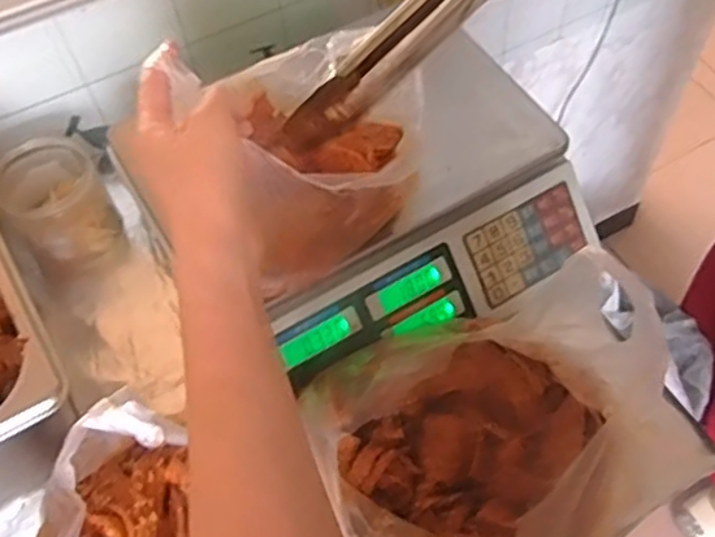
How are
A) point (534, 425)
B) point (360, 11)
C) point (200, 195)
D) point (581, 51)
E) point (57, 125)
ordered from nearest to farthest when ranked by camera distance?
1. point (200, 195)
2. point (534, 425)
3. point (57, 125)
4. point (360, 11)
5. point (581, 51)

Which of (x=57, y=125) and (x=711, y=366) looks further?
(x=711, y=366)

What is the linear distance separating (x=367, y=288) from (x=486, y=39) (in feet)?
1.722

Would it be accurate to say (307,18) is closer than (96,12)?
No

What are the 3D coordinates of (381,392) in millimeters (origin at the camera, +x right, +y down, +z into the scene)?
(18, 91, 548)

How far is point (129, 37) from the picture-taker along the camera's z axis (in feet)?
2.248

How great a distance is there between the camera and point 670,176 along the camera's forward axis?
181.2cm

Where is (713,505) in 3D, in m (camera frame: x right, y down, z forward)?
(0.643, 0.429, 1.302)

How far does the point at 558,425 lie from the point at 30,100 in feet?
1.774

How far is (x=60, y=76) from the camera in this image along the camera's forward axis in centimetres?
69.4

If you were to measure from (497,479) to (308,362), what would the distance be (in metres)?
0.172

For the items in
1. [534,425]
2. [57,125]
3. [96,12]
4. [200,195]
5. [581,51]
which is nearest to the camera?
[200,195]

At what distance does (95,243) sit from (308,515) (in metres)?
0.452

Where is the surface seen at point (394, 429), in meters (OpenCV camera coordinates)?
(0.028, 0.118, 0.544)

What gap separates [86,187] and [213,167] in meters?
0.354

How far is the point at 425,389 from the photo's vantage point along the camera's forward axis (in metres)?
0.571

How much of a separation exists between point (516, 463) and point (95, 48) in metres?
0.503

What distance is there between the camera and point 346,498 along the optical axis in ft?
1.674

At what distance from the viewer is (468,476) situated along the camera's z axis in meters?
0.539

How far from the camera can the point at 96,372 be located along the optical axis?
0.643 m

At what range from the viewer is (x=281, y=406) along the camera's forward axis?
0.354 m

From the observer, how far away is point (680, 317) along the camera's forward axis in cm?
114.7

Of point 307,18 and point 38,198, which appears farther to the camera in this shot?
point 307,18
